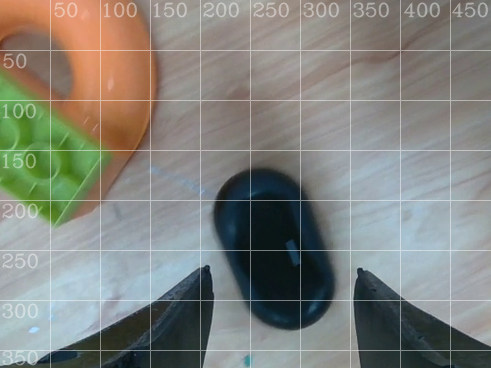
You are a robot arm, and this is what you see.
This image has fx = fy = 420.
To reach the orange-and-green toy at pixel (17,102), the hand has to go left.
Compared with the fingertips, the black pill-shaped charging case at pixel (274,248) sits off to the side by 3 mm to the left.
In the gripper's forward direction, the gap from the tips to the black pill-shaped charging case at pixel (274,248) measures 13 mm.
